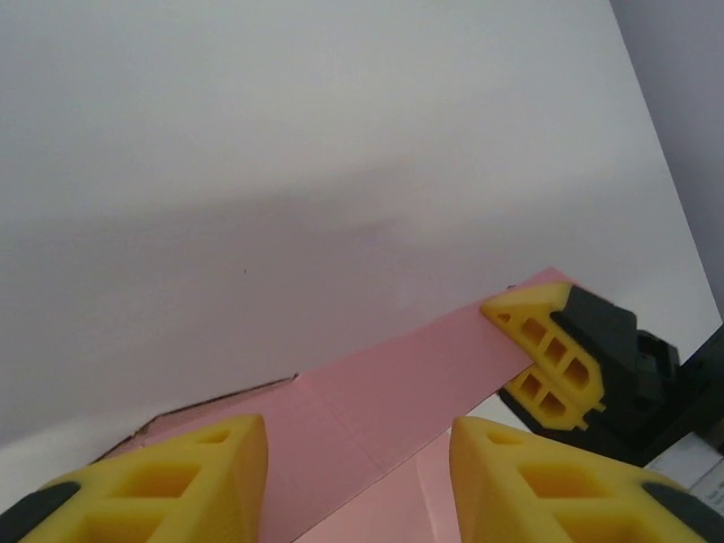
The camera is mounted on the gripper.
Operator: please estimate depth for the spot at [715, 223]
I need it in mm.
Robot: about 592 millimeters
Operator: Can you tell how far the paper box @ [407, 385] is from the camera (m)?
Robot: about 0.16 meters
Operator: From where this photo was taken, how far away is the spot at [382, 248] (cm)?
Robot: about 33 centimeters
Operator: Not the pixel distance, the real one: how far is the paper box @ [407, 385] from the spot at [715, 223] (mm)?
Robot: about 644 millimeters
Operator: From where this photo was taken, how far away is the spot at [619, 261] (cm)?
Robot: about 52 centimeters
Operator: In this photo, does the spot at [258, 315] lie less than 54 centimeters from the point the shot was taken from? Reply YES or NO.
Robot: YES
